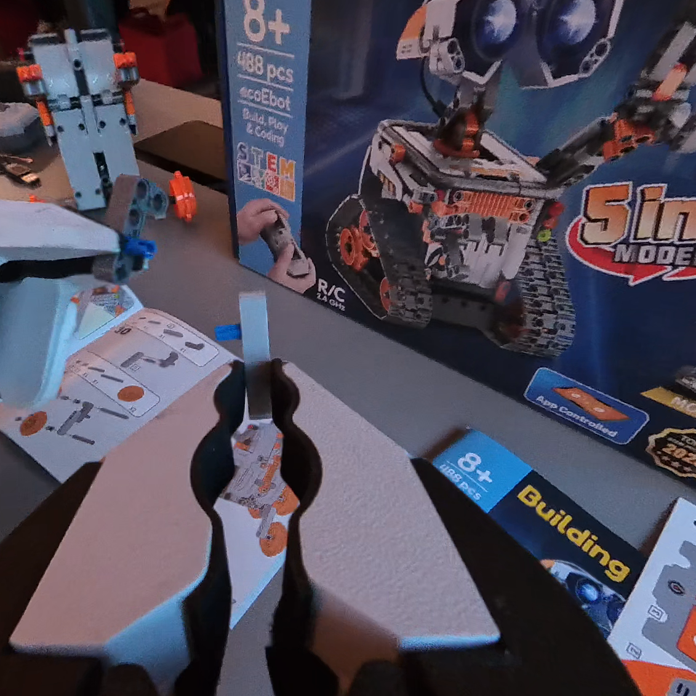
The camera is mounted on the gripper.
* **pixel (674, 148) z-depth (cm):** 20.6
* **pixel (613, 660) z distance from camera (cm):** 6.5
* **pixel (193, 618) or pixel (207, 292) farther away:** pixel (207, 292)
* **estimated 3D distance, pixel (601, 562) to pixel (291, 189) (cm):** 25.2
